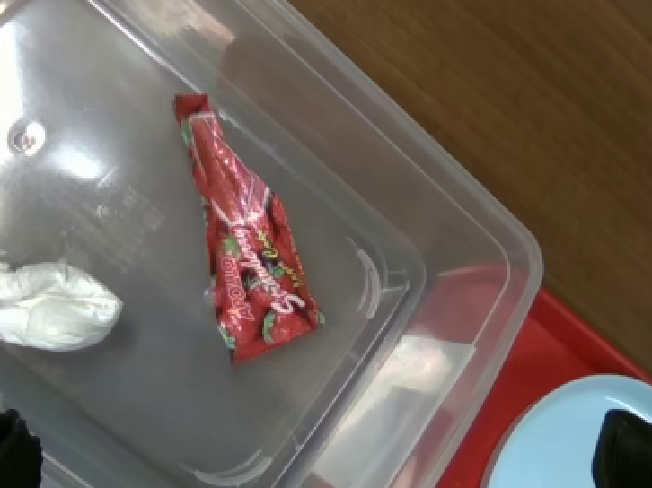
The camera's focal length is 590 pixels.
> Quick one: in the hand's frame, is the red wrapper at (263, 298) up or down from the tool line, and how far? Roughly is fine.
Down 9 cm.
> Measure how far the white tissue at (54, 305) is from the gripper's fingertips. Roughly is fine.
19 cm.
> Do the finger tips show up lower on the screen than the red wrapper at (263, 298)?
Yes.
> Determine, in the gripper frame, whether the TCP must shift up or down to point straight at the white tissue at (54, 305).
Down.
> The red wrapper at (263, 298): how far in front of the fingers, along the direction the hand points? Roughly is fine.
18 cm.
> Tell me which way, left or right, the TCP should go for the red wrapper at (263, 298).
Left.
